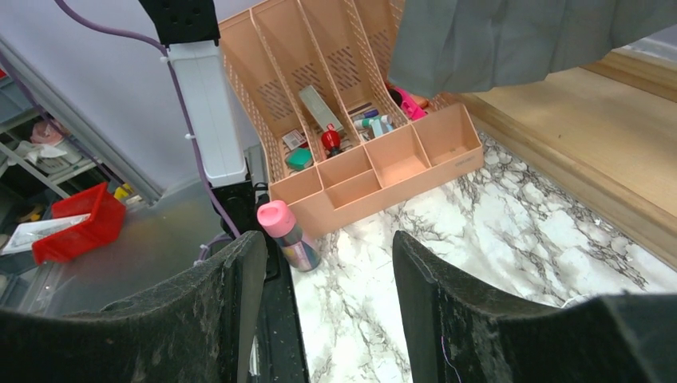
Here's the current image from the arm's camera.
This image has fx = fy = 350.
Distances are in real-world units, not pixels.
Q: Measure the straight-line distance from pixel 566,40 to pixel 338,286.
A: Around 436 mm.
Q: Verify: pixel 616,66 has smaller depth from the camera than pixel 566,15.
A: No.
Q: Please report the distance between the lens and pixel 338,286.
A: Around 488 mm.
